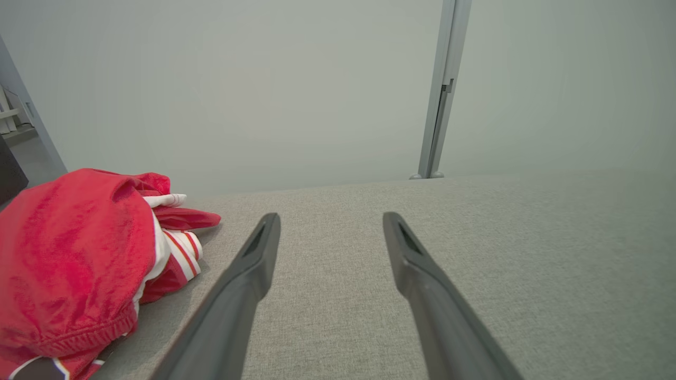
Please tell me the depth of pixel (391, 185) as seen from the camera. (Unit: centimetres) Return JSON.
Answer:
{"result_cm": 45.1}
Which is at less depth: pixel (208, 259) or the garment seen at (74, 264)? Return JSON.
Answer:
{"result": "garment seen at (74, 264)"}
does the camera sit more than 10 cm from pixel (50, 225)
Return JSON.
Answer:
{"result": true}
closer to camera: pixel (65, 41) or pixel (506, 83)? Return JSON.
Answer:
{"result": "pixel (65, 41)"}
